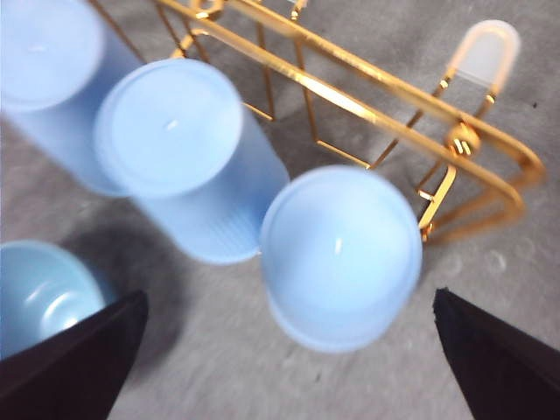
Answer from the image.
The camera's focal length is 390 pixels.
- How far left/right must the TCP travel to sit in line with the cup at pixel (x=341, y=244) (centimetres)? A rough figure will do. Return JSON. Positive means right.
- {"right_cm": 2}
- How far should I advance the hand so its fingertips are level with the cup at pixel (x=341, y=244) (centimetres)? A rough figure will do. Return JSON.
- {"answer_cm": 2}
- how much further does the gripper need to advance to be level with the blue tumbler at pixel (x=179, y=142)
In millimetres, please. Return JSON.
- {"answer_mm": 44}
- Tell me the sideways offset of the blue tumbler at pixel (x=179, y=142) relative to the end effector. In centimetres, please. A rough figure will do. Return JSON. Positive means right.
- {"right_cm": -4}
